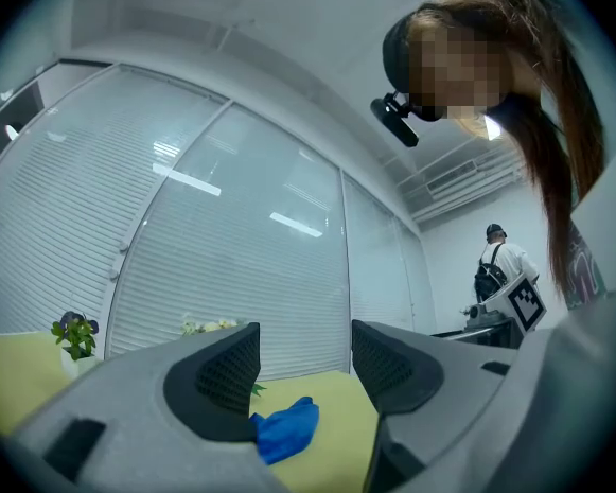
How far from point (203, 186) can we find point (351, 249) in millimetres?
970

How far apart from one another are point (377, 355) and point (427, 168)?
10.676ft

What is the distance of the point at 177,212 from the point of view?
19.90 inches

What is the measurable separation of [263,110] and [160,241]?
1.22m

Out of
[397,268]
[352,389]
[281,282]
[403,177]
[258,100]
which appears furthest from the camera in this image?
[403,177]

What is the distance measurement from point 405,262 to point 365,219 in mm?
851

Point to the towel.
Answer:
(286, 428)

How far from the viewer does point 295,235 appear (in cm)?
84.4

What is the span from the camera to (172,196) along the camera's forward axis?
50.3 centimetres

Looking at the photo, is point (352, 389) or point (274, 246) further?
point (274, 246)

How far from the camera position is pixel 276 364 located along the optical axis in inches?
22.58

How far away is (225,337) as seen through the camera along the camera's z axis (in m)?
0.07

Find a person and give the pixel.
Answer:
[494, 264]

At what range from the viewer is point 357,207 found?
1403 mm

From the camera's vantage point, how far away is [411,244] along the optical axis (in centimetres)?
216.1

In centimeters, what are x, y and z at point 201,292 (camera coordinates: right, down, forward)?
(-37.4, 16.3, 49.4)

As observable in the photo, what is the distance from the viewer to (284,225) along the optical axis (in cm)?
82.1

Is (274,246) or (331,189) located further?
(331,189)

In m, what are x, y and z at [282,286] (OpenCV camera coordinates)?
(-0.114, 0.183, 0.707)
